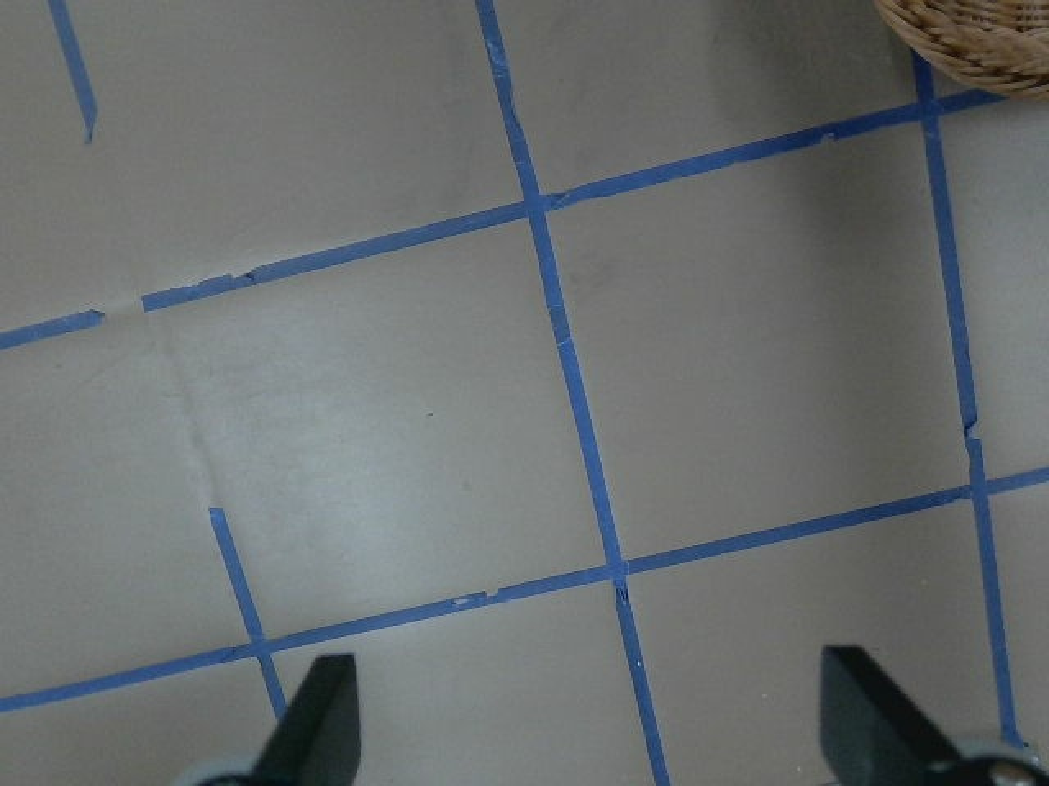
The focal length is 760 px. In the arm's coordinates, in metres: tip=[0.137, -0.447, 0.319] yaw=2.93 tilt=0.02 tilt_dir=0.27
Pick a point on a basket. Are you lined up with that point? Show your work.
Basket: pixel (989, 45)
Spot straight below the gripper: (558, 422)
Offset right in the image ≈ 0.229 m
Offset up in the image ≈ 0.206 m
Image right, in the arm's axes = (cos(yaw), sin(yaw)) = (cos(2.93), sin(2.93)) = (-0.978, 0.210)
Image up, in the arm's axes = (-sin(yaw), cos(yaw)) = (-0.210, -0.978)
Move = offset right × image right + offset up × image up = 0.229 × (-0.978, 0.210) + 0.206 × (-0.210, -0.978) = (-0.267, -0.153) m
Target = tip + move = (0.137, -0.447) + (-0.267, -0.153) = (-0.130, -0.600) m
Distance to move = √((-0.267)² + (-0.153)²) = 0.308 m
Lined up (within 0.02 m)? 0.308 ≥ 0.02, so no
